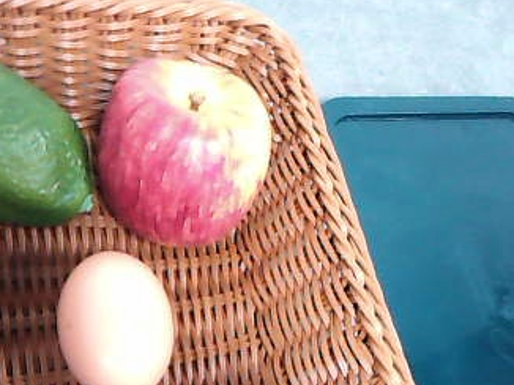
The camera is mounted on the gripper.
Prompt: Tell me how wide the red-yellow apple is.
Response: Best guess: 68 millimetres.

Prompt: Which of the tray and the tan egg is at the front, depth-wise?
Response: It looks like the tan egg is nearer.

